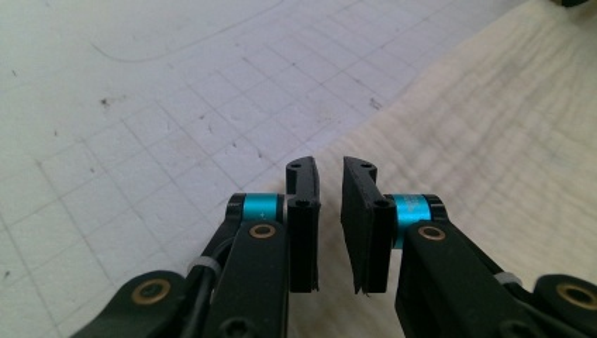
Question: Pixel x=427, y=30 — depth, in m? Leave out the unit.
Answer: 0.223

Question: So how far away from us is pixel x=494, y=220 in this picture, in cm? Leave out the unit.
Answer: 13.7

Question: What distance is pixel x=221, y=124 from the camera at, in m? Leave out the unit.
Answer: 0.157

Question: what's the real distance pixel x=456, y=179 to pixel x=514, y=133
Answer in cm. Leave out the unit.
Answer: 6.1

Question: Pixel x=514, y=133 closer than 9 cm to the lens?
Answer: No.

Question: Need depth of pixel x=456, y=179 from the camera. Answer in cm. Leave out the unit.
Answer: 14.1

